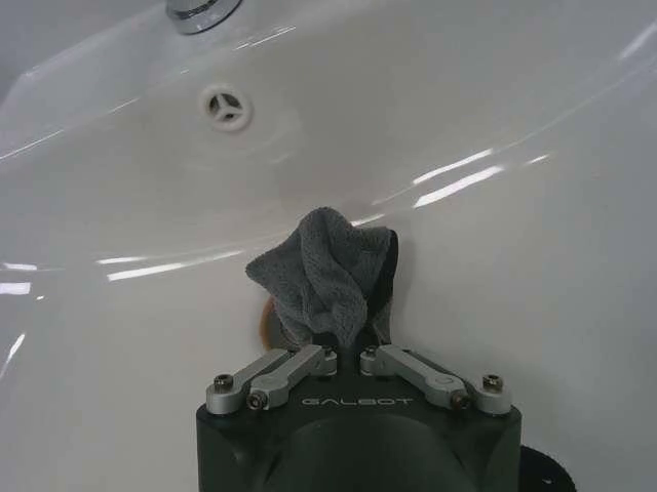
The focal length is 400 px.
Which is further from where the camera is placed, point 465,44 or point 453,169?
point 453,169

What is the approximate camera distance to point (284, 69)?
0.698 feet

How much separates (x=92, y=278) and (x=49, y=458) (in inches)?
5.27

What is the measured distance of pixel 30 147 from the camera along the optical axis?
25.6cm

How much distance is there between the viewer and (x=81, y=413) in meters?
0.294

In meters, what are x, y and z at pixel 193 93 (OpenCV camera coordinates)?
(-0.074, -0.088, 0.225)

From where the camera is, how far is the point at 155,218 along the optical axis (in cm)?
28.8

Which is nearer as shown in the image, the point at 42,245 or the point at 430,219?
the point at 430,219

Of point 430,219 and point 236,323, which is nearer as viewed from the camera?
point 430,219

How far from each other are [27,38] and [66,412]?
10.88 inches

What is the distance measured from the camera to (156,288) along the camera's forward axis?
0.304 m

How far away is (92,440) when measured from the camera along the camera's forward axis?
282 millimetres

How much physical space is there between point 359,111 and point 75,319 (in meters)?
0.272

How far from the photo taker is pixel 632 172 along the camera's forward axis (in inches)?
7.45

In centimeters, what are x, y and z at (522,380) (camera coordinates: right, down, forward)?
(10.0, 6.7, 20.1)

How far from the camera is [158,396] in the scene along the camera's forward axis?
27.7cm

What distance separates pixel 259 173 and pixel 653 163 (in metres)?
0.208

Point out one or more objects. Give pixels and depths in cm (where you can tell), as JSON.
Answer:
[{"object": "drain", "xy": [224, 106], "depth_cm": 22.7}, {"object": "bunched dark grey towel", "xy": [326, 280]}]
